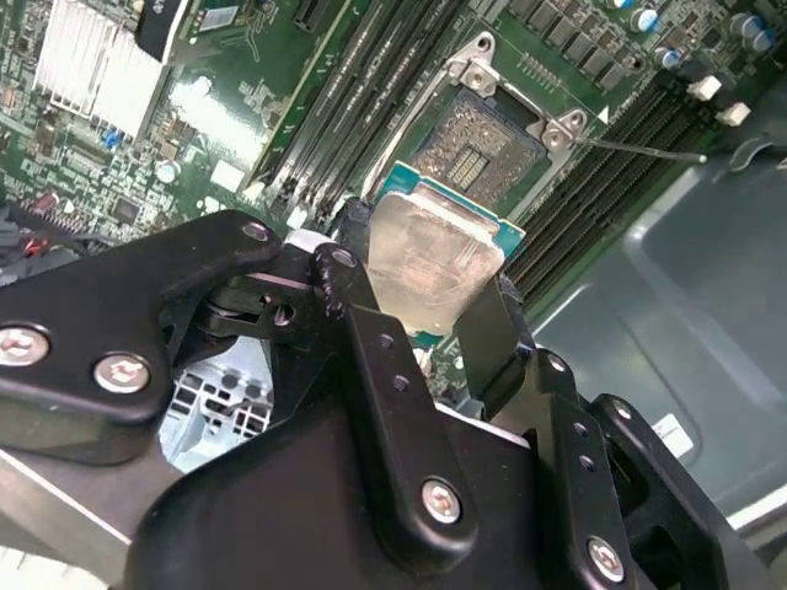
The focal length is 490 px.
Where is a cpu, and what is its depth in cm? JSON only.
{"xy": [431, 252], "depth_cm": 14.5}
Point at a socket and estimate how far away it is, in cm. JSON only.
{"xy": [486, 137], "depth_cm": 22.4}
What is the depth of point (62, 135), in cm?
22.5
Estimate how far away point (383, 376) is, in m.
0.08
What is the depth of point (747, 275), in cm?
19.0
